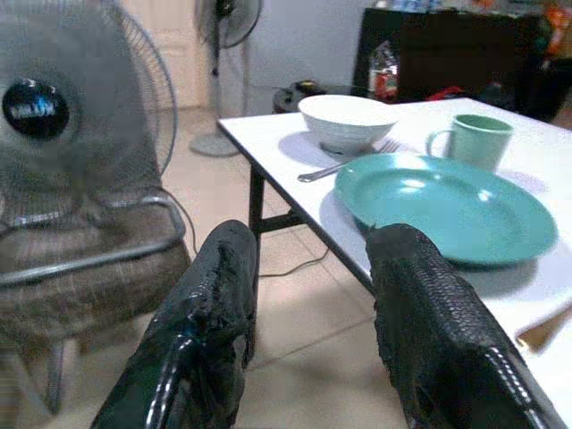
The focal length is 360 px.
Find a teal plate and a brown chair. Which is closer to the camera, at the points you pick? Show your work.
Teal plate: at (446, 210), depth: about 43.6 cm
Brown chair: at (80, 285), depth: about 65.5 cm
Compare the depths: 43.6 < 65.5
Closer to the camera: teal plate
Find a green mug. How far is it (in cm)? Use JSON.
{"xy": [474, 141], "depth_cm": 48.7}
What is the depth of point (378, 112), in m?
0.600
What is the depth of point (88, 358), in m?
0.933
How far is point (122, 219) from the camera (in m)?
0.801
